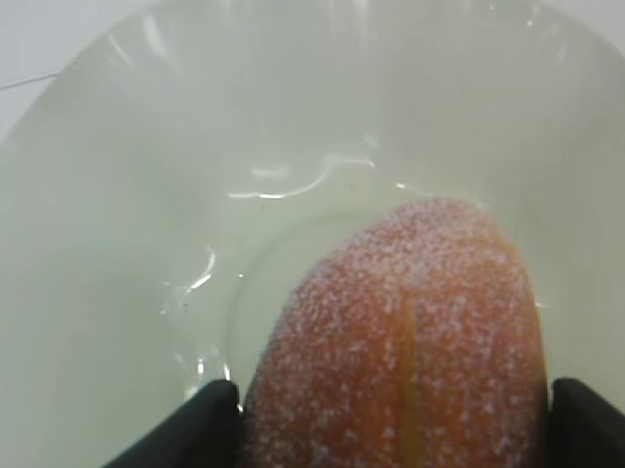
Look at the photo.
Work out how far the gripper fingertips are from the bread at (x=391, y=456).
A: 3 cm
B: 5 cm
A: 3 cm
